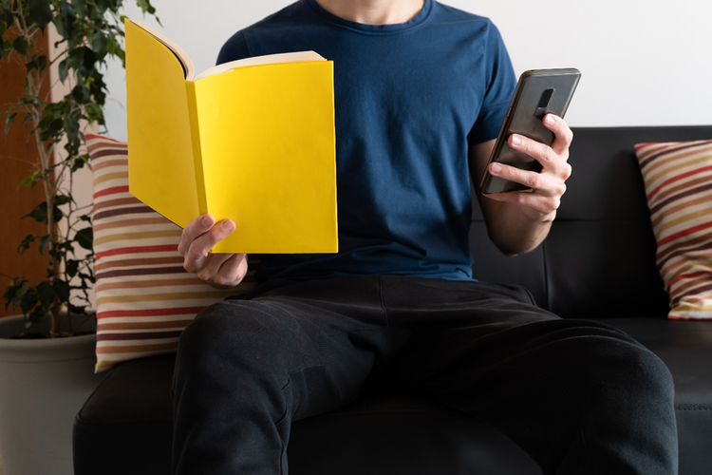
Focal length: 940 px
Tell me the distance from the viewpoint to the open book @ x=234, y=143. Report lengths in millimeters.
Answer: 1030 millimeters
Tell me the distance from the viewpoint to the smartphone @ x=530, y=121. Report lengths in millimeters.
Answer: 1120 millimeters
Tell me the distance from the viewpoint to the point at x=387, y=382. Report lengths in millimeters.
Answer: 1210 millimeters
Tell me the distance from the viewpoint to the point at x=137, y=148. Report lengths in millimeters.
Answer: 1113 millimeters
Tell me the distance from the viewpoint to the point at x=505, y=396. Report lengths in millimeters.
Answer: 1034 millimeters
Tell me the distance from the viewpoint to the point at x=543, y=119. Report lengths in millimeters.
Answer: 1116 millimeters
